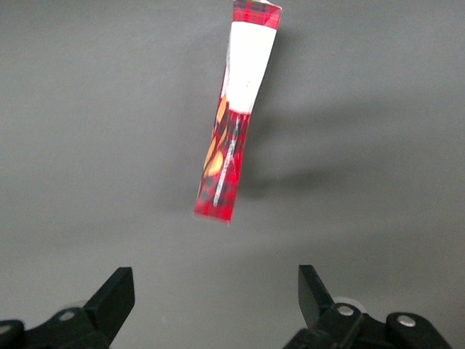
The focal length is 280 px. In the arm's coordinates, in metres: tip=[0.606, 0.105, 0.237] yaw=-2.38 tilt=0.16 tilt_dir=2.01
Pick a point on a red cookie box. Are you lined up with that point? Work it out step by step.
Red cookie box: at (236, 109)
Spot straight below the gripper: (228, 189)
Gap right in the picture ≈ 0.009 m
Gap up in the picture ≈ 0.079 m
Picture right, in the arm's axes = (cos(yaw), sin(yaw)) = (cos(-2.38), sin(-2.38)) = (-0.724, -0.690)
Picture up, in the arm's axes = (-sin(yaw), cos(yaw)) = (0.690, -0.724)
Move = gap right × picture right + gap up × picture up = 0.009 × (-0.724, -0.690) + 0.079 × (0.690, -0.724) = (0.048, -0.063) m
Target = tip + move = (0.606, 0.105) + (0.048, -0.063) = (0.654, 0.042) m
Length of the move = √(0.048² + (-0.063)²) = 0.079 m
Lined up (within 0.02 m)? 0.079 ≥ 0.02, so no
